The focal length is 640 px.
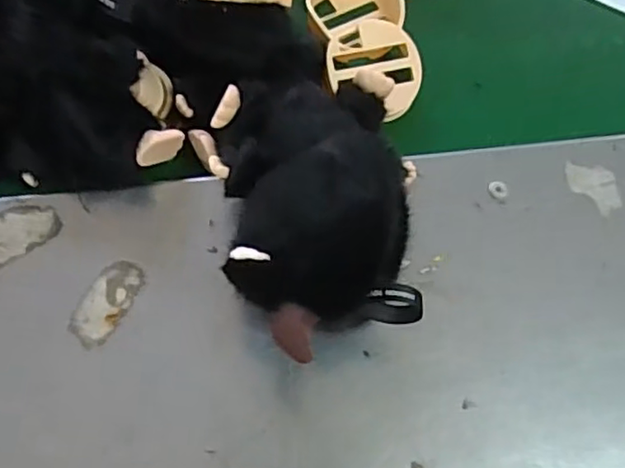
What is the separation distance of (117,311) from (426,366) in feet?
0.481

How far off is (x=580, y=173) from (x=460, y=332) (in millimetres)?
111

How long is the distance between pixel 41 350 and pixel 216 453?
0.305 feet

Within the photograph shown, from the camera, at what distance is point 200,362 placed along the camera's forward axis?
0.958 ft

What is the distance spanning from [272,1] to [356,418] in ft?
0.742

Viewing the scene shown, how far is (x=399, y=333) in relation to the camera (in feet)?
0.980

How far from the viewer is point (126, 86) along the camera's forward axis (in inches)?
12.35

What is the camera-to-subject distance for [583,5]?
0.419 meters

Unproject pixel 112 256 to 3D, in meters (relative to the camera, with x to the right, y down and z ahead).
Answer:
(-0.097, 0.011, 0.306)

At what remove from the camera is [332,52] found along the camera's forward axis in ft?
1.184

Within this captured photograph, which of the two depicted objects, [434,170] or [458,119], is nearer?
[434,170]

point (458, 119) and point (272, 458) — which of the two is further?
point (458, 119)

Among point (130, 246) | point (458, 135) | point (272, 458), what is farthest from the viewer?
point (458, 135)

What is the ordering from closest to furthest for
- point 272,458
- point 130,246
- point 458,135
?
point 272,458
point 130,246
point 458,135

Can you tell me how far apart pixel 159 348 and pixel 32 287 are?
0.067 metres

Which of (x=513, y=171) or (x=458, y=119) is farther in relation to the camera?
(x=458, y=119)

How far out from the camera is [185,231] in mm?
315

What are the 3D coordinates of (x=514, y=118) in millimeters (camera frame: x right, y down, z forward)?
(118, -68, 379)

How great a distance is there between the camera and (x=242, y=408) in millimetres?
285

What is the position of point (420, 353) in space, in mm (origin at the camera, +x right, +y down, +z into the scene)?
(50, 56, 296)

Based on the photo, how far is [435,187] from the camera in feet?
1.090

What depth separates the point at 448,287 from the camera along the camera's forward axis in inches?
12.25

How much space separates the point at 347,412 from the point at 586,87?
9.83 inches
